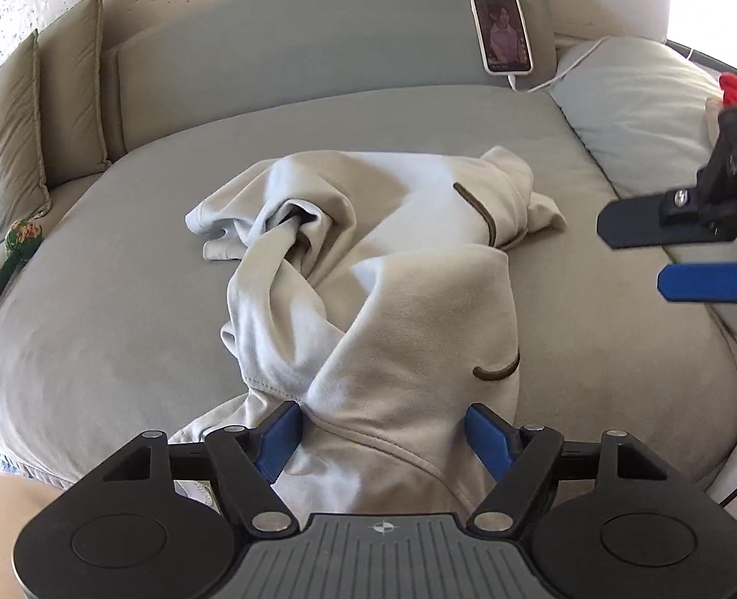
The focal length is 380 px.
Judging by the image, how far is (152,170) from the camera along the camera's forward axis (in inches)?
18.36

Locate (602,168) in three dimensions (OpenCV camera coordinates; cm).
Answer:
(25.6, -15.0, 34.5)

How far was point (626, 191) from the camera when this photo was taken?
0.299 m

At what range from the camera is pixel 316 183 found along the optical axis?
0.214m

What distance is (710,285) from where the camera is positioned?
10.4cm

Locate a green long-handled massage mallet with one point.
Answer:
(22, 241)

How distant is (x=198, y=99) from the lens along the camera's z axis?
585mm

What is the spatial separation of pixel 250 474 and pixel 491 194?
180 mm

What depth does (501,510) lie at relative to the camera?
0.060 m

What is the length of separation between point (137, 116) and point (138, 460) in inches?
31.40

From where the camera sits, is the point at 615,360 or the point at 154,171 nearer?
the point at 615,360

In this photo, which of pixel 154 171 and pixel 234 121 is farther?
pixel 234 121

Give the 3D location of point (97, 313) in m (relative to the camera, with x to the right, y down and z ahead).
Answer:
(-0.216, 0.008, 0.245)

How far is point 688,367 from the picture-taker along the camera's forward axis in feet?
0.491

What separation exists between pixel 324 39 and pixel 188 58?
26.9cm

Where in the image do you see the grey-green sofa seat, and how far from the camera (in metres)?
[125,278], 0.272 metres

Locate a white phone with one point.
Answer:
[502, 32]

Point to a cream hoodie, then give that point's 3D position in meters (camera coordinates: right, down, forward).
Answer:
(380, 278), at (0.004, -0.007, 0.134)

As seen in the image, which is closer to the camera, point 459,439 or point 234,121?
point 459,439

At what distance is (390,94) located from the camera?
1.644ft

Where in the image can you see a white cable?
(558, 77)

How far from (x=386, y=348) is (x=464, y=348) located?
3.2 cm
